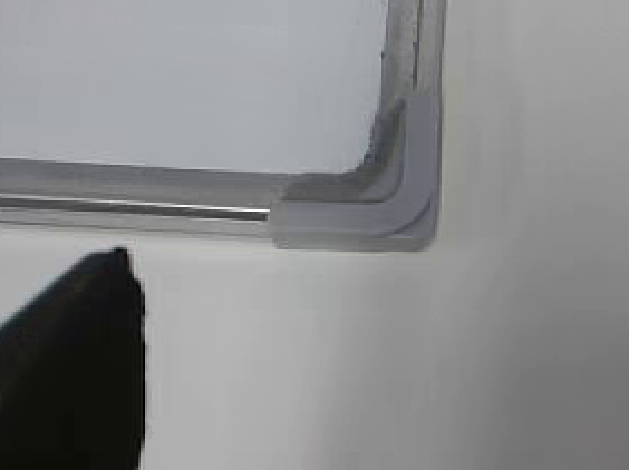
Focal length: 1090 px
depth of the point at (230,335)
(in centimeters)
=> 32.0 centimeters
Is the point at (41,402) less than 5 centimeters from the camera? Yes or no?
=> No
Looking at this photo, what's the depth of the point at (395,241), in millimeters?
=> 313 millimeters
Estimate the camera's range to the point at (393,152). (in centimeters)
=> 31.7 centimeters
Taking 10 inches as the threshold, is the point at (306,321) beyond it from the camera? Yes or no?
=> Yes
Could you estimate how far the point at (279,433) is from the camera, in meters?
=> 0.310 meters
